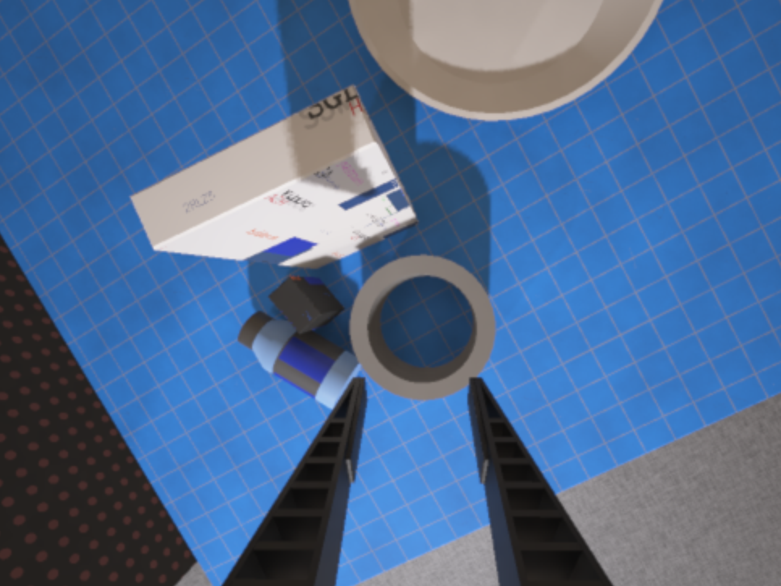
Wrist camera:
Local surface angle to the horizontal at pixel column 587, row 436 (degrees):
0
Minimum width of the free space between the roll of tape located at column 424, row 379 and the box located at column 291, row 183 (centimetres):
2.5
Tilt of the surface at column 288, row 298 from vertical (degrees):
90
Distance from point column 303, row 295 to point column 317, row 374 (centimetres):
6.0
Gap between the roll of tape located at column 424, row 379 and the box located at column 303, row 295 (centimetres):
1.8
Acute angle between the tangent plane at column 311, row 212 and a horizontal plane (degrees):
90
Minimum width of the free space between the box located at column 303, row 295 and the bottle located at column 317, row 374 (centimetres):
0.5
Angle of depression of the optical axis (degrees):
81
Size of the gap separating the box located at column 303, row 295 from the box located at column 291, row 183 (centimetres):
0.7
